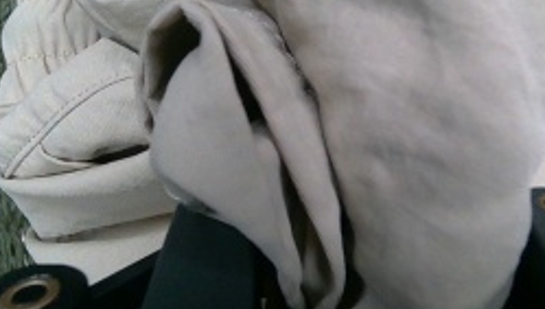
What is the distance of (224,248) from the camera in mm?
71

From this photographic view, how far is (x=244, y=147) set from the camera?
0.233 feet

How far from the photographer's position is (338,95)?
6.6 cm

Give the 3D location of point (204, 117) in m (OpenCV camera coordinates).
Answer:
(-0.010, -0.006, 0.072)

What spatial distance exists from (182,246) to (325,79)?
3.2cm

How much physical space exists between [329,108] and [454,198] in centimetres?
2.1

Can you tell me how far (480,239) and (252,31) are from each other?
1.75 inches

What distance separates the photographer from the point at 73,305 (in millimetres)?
63

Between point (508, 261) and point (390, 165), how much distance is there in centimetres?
2.2

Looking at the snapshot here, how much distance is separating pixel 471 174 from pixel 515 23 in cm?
2.0

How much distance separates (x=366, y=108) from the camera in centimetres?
6.4

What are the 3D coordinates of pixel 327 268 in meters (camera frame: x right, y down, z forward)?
(0.009, 0.017, 0.073)

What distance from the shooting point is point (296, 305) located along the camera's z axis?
7.4 centimetres

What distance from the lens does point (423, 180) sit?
62 millimetres

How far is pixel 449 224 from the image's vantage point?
0.203 feet

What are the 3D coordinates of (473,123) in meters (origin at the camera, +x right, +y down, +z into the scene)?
(0.026, -0.004, 0.058)

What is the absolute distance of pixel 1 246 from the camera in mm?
206
